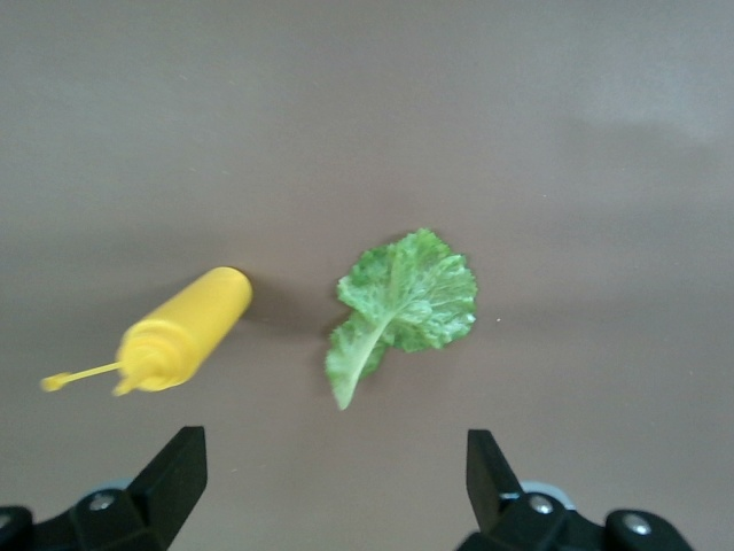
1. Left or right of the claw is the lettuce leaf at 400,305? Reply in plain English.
In this image, the lettuce leaf at 400,305 sits on the gripper's right.
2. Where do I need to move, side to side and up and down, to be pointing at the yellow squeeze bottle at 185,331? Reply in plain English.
The horizontal and vertical correction to target the yellow squeeze bottle at 185,331 is 107 millimetres left and 11 millimetres up.
